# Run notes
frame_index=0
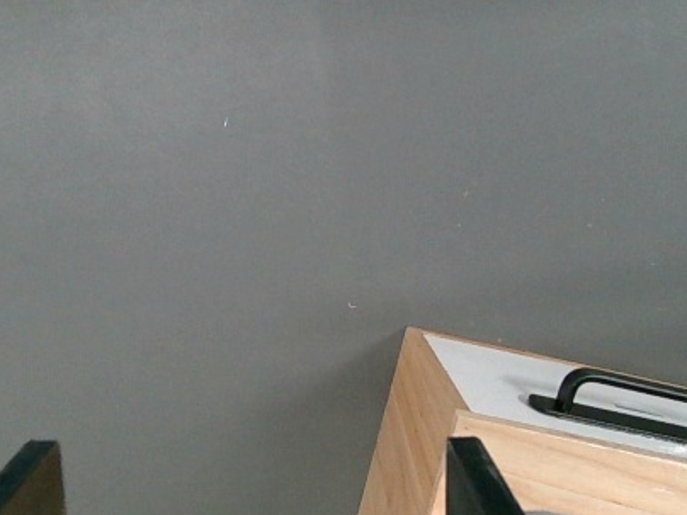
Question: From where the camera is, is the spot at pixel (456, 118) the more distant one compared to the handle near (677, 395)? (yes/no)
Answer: yes

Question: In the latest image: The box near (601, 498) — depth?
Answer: 43.5 centimetres

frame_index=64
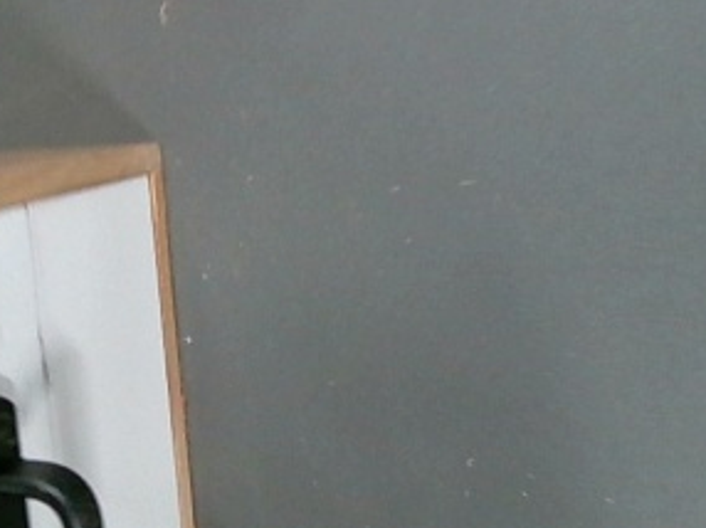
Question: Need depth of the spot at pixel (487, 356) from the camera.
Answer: 40.6 centimetres

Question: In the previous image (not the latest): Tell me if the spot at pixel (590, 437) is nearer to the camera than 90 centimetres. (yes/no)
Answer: yes

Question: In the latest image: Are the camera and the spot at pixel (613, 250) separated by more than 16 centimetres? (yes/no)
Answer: yes

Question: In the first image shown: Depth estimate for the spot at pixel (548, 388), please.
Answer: 53.5 centimetres

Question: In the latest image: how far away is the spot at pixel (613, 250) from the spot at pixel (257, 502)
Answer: 19.3 centimetres

